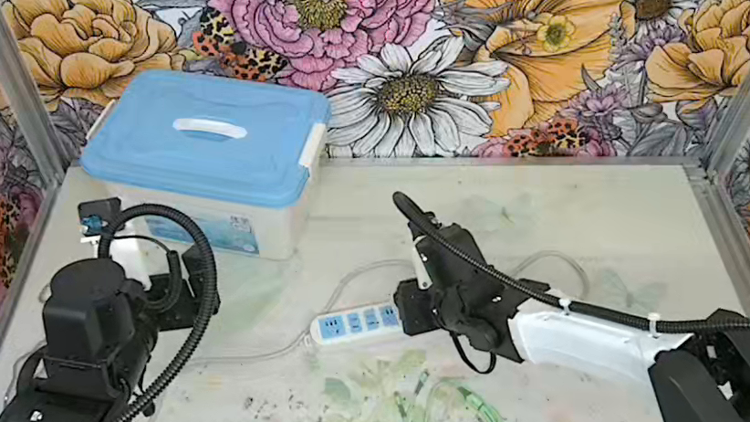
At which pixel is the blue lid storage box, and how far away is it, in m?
(232, 154), 1.010 m
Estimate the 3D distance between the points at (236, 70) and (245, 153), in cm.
19.9
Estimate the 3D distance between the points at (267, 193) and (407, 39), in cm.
34.9
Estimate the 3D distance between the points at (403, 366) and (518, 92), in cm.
50.8
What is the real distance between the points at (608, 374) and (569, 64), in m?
0.67
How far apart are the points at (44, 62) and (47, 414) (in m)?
0.77
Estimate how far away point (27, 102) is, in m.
1.14
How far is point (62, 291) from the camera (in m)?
0.54
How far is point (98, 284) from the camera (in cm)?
54.6
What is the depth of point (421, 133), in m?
1.24
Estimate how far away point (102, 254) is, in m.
0.61
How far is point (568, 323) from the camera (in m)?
0.63
